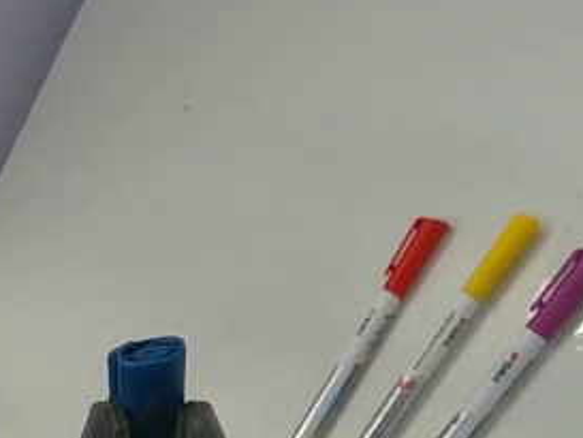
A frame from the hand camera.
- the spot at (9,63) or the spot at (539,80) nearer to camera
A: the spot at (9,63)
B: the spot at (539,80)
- B
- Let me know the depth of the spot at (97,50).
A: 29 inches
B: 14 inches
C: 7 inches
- A
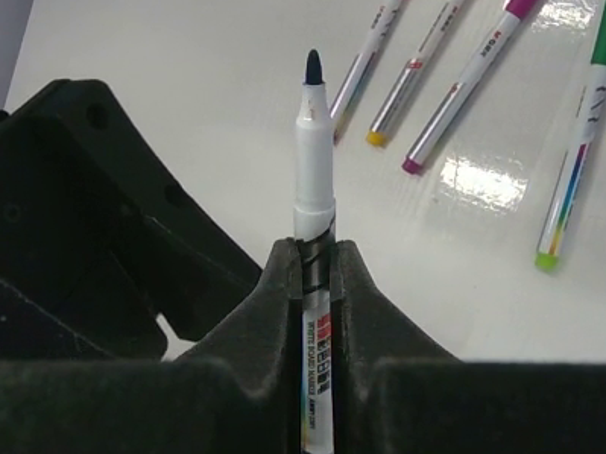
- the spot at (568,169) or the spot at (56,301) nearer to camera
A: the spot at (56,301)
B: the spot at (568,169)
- A
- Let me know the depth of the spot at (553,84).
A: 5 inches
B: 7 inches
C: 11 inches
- C
